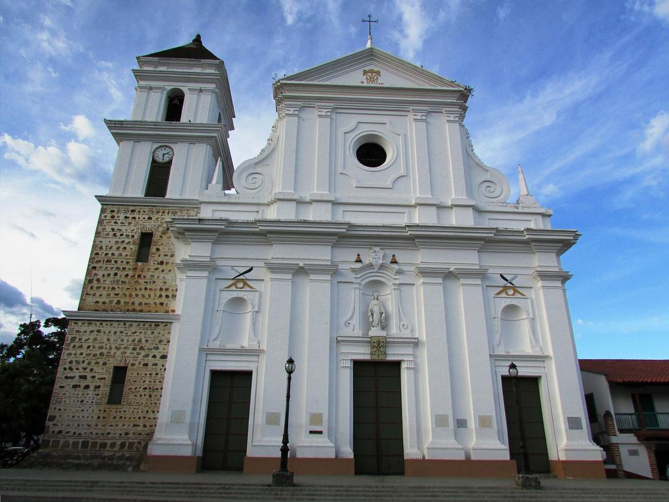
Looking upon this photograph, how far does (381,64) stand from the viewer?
18531mm

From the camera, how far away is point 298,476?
12523mm

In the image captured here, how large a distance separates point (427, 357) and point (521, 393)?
299 centimetres

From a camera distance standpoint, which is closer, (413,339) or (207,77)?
(413,339)

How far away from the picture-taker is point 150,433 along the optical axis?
1346cm

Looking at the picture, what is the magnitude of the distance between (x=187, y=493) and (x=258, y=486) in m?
1.43

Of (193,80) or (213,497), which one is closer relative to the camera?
(213,497)

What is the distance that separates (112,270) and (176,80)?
26.1 ft

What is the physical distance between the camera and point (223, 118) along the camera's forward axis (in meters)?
20.2

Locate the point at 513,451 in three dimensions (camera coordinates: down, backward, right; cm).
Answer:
(556, -1364, 496)

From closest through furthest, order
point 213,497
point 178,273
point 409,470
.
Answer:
point 213,497
point 409,470
point 178,273

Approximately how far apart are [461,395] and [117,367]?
391 inches

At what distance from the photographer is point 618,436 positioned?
57.5 ft

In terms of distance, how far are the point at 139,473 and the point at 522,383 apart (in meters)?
10.8

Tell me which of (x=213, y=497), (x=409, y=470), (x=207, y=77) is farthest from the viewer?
(x=207, y=77)

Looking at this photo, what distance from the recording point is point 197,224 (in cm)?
1533

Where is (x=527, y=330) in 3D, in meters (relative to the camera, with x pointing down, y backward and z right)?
(2.43, -15.01, 5.90)

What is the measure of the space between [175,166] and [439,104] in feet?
31.9

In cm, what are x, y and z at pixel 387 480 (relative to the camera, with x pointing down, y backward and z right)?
(559, -1195, 130)

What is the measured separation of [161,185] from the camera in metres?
17.1

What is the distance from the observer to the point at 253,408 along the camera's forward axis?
13703 millimetres

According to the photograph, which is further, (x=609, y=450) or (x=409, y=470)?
(x=609, y=450)

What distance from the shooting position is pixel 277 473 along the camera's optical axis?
34.9 ft
